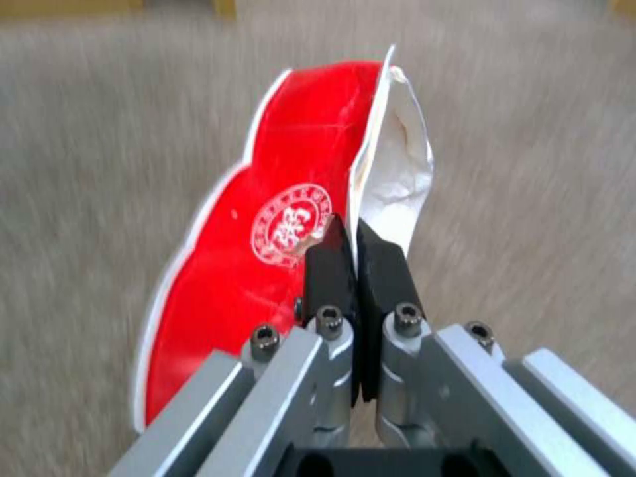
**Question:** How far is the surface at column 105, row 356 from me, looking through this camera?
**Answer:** 159mm

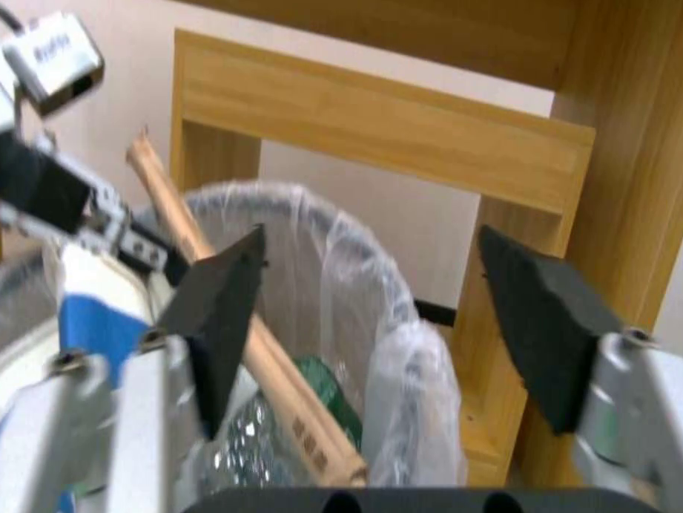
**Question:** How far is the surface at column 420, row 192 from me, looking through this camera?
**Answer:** 1156mm

